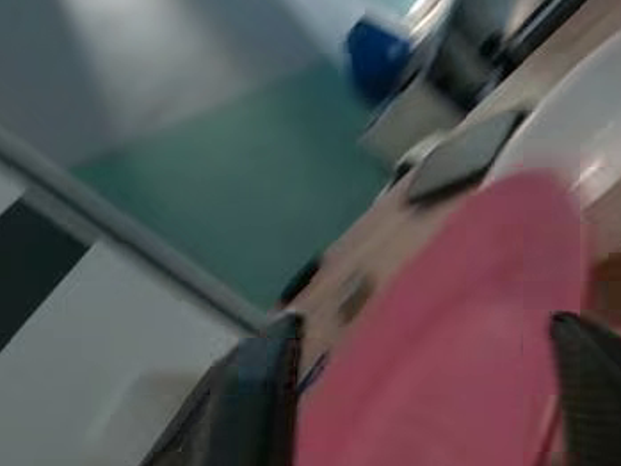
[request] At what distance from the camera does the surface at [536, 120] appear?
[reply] Approx. 43.2 cm.
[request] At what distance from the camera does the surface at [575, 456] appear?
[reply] Approx. 9.1 cm.
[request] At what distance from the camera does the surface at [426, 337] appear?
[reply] Approx. 27.5 cm.
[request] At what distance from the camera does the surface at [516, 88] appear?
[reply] Approx. 71.0 cm.
